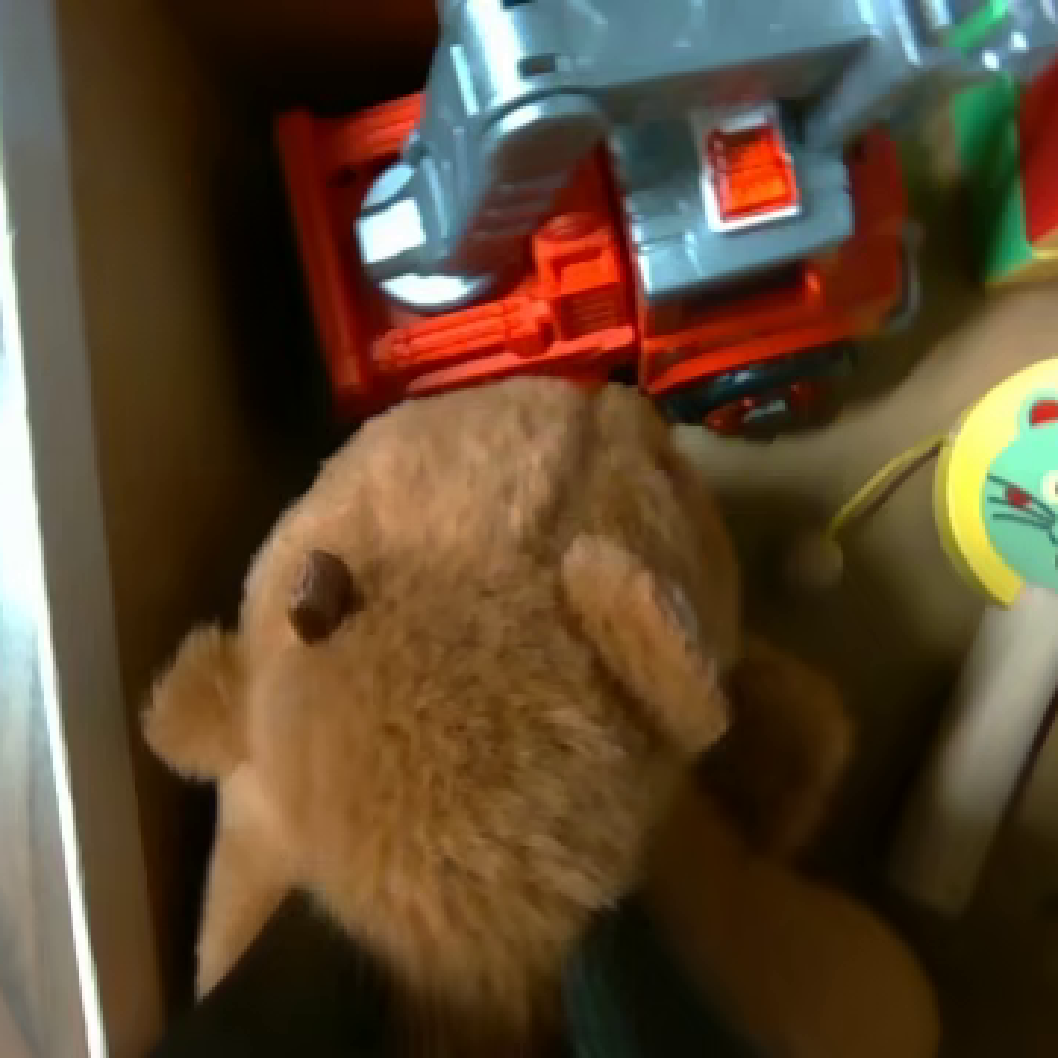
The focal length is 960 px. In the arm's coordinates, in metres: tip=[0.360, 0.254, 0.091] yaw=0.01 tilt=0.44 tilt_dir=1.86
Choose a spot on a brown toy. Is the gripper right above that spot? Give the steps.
Brown toy: pixel (462, 700)
Going straight down, the gripper lands at: (456, 875)
Gap right in the image ≈ 0.003 m
Gap up in the image ≈ 0.021 m
Image right, in the arm's axes = (cos(yaw), sin(yaw)) = (cos(0.01), sin(0.01)) = (1.000, 0.010)
Image up, in the arm's axes = (-sin(yaw), cos(yaw)) = (-0.010, 1.000)
Move = gap right * image right + gap up * image up = 0.003 * (1.000, 0.010) + 0.021 * (-0.010, 1.000) = (0.003, 0.021) m
Goal = tip + move = (0.360, 0.254) + (0.003, 0.021) = (0.363, 0.275) m
Length of the move = sqrt(0.003^2 + 0.021^2) = 0.021 m
Lined up (within 0.02 m)? 0.021 >= 0.02, so no
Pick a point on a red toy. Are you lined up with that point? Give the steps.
Red toy: pixel (739, 357)
Going straight down, the gripper lands at: (456, 875)
Gap right in the image ≈ 0.035 m
Gap up in the image ≈ 0.059 m
Image right, in the arm's axes = (cos(yaw), sin(yaw)) = (cos(0.01), sin(0.01)) = (1.000, 0.010)
Image up, in the arm's axes = (-sin(yaw), cos(yaw)) = (-0.010, 1.000)
Move = gap right * image right + gap up * image up = 0.035 * (1.000, 0.010) + 0.059 * (-0.010, 1.000) = (0.034, 0.059) m
Goal = tip + move = (0.360, 0.254) + (0.034, 0.059) = (0.394, 0.313) m
Length of the move = sqrt(0.034^2 + 0.059^2) = 0.068 m
Lined up (within 0.02 m)? 0.068 >= 0.02, so no
